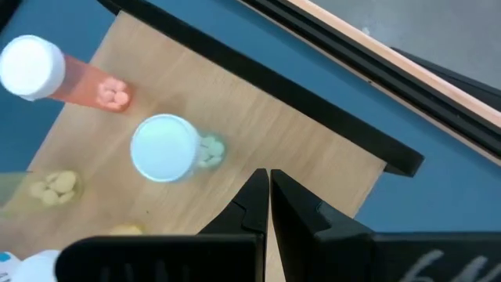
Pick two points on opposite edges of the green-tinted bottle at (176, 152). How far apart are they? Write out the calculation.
Actual span ≈ 2.7 cm
Edge pixels: (163, 182), (189, 123)
Span in pixels = √((189 - 163)² + (182 - 123)²) = 64 px
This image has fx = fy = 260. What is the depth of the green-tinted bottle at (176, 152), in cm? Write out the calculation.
Depth = focal length · actual span / span in pixels = 260 · 2.7 / 64 = 11.0 cm
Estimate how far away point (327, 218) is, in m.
0.065
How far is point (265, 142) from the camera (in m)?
0.153
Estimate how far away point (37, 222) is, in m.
0.172
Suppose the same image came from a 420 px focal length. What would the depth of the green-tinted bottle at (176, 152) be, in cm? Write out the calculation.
Depth = focal length · actual span / span in pixels = 420 · 2.7 / 64 = 17.7 cm
